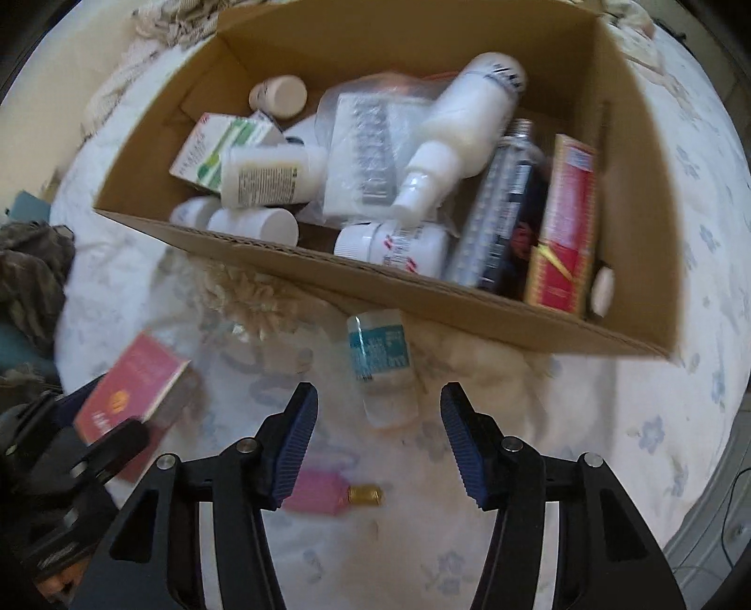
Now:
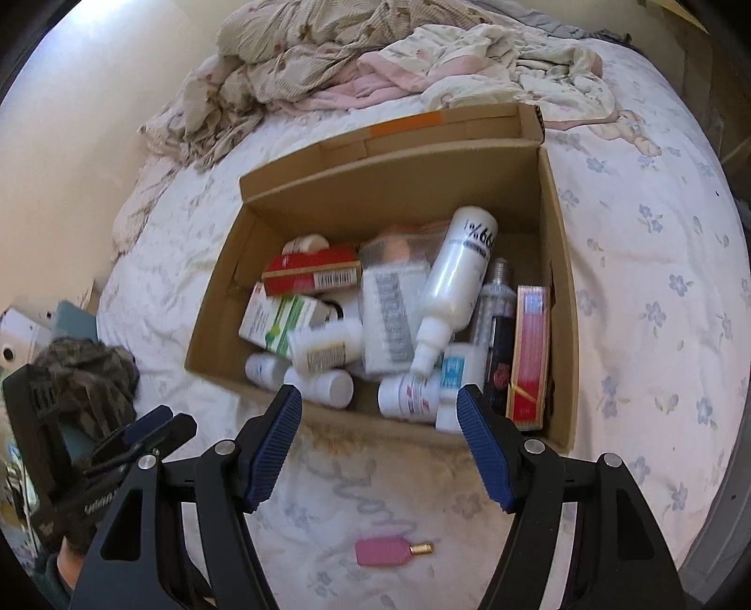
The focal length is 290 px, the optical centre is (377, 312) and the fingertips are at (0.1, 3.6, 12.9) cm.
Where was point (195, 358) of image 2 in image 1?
[110, 195]
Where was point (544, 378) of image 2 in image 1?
[590, 256]
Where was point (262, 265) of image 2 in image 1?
[219, 100]
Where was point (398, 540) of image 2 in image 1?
[333, 478]
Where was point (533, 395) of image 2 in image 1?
[570, 270]
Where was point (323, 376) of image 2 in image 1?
[256, 211]
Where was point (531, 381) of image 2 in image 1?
[571, 250]
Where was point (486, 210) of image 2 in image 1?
[517, 60]
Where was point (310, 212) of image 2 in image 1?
[294, 44]
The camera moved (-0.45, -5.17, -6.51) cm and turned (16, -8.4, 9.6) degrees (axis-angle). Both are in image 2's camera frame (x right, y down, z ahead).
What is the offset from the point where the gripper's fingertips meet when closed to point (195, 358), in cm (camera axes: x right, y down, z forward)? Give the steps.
In image 1: (110, 195)
Lens distortion: too large to triangulate
Depth ≈ 22.2 cm
Right of the camera ≈ -16.4 cm
Down from the camera ≈ 4.2 cm
From the fingertips = (right, down, depth) - fingertips = (-16.4, 4.2, 22.2) - (0.1, 3.6, 12.9) = (-16.5, 0.6, 9.3) cm
Is that point where the fingertips would close? no
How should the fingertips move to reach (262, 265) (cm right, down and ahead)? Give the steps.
In image 1: (219, 100)
Lens distortion: too large to triangulate
Depth ≈ 29.5 cm
Right of the camera ≈ -12.5 cm
Down from the camera ≈ -5.2 cm
From the fingertips = (right, down, depth) - fingertips = (-12.5, -5.2, 29.5) - (0.1, 3.6, 12.9) = (-12.6, -8.8, 16.6) cm
Is that point where the fingertips would close? no
